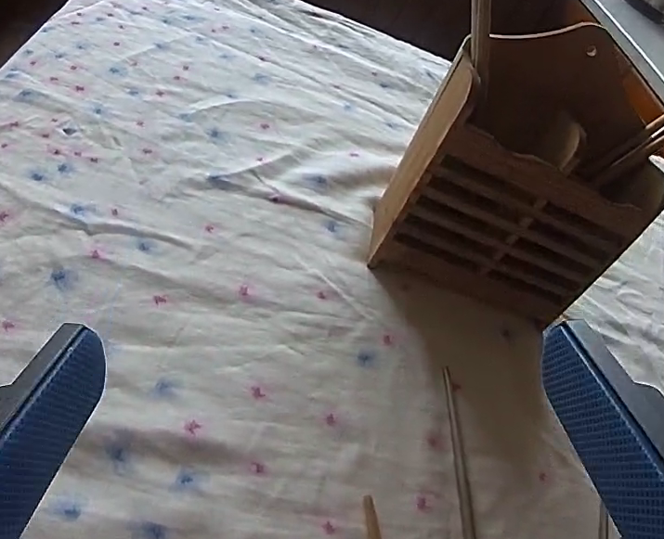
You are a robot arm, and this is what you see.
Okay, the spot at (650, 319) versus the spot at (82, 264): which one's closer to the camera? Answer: the spot at (82, 264)
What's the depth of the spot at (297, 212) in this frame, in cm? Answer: 37.2 centimetres
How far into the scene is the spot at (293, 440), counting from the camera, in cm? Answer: 27.1 centimetres
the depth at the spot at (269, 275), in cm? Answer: 32.9 centimetres
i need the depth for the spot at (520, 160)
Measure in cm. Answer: 29.8 centimetres
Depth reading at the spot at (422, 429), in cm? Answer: 30.3 centimetres
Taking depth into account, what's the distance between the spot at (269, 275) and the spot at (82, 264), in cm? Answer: 10.6 centimetres
